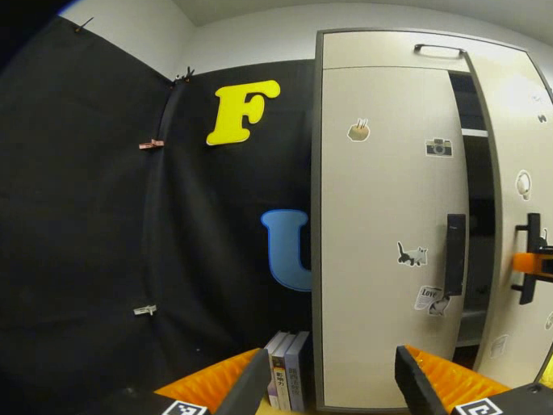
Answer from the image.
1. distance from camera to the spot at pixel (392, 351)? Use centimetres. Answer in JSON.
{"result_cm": 36.4}
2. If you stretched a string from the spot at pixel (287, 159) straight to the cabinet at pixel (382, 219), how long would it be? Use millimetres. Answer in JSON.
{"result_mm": 539}
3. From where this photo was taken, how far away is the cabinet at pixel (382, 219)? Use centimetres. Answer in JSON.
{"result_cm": 39.0}
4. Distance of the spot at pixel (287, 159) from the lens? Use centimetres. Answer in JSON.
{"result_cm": 86.9}
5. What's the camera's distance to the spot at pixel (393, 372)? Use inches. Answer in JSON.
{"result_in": 14.1}
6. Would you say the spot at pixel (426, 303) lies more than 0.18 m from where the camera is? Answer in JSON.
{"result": true}
